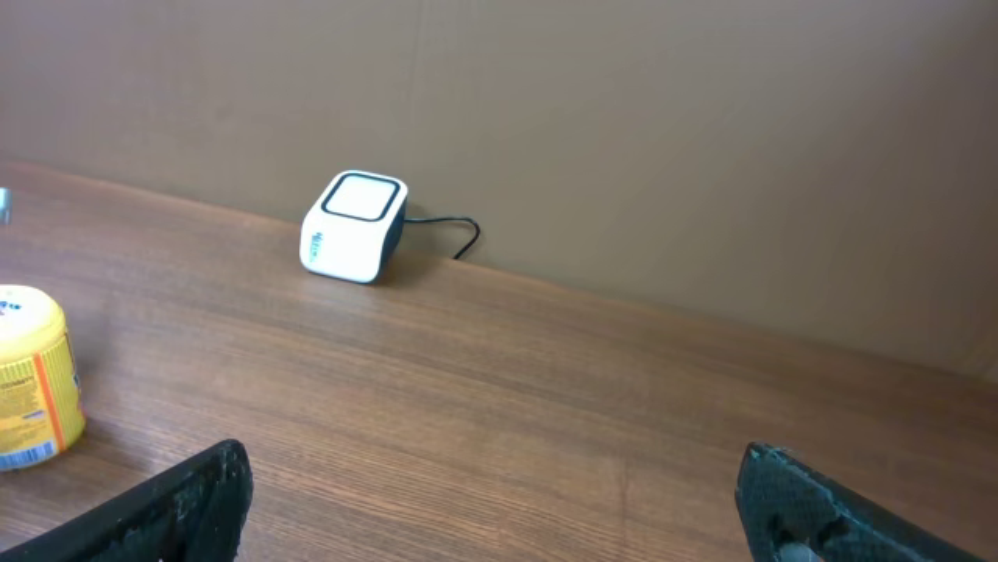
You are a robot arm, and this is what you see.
[INFO] remaining fingertip advance to the barcode at (25, 458): 13.7 centimeters
[INFO] the barcode at (25, 458) left-right relation to gripper: left
